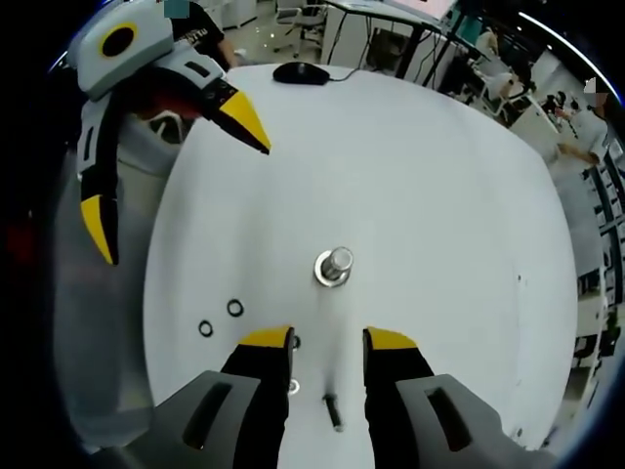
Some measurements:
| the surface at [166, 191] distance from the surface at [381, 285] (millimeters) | 305 |
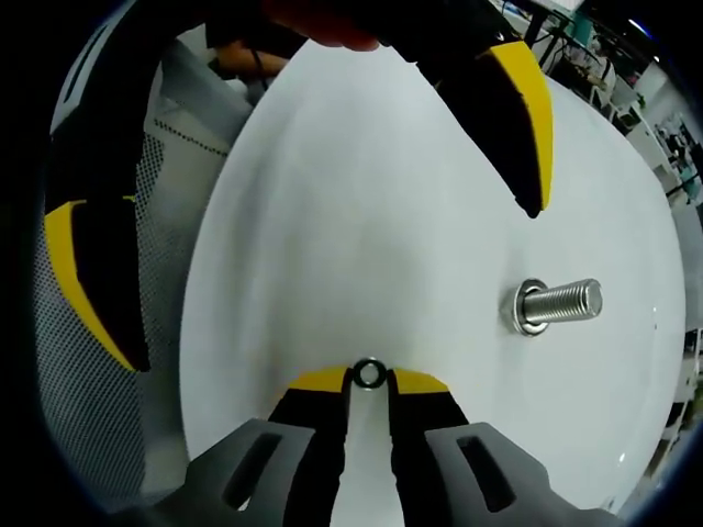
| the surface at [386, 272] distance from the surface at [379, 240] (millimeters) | 20 |
